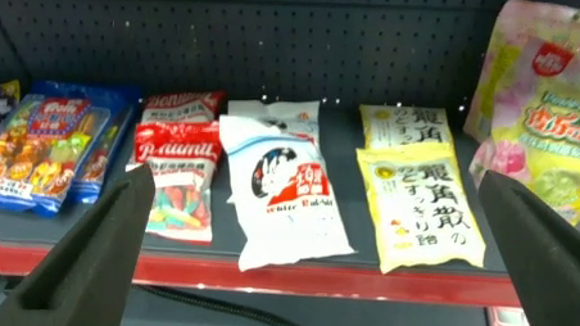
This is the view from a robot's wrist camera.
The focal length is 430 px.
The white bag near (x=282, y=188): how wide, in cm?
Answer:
12.1 cm
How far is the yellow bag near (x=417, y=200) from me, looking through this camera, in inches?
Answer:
20.9 in
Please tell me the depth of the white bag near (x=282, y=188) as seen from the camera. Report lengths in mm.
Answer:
517 mm
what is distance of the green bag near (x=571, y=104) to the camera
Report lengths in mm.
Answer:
453 mm
